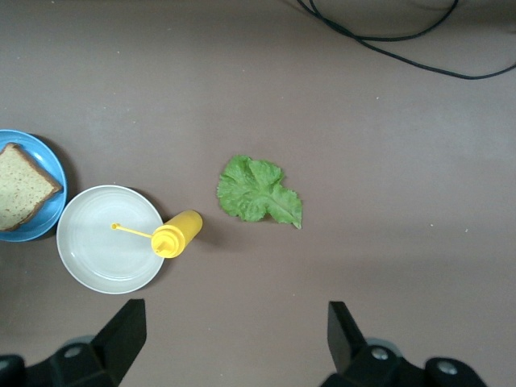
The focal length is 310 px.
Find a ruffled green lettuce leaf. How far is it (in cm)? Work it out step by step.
Location: (258, 192)
Edges: (218, 184), (298, 195)
Size in the image = √((298 − 218)² + (195 − 184)²) = 81 px
Physical size ≈ 14.3 cm
Distance = focal length × physical size ÷ size in the image = 310 × 14.3 ÷ 81 = 54.7 cm
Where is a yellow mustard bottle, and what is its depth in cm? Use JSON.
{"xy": [177, 234], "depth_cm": 43.3}
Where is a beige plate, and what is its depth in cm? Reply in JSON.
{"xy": [110, 242], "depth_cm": 57.2}
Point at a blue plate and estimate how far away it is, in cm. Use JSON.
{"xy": [40, 227], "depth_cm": 55.7}
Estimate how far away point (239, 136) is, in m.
0.554
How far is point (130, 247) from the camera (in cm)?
57.2
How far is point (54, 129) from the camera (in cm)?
55.7
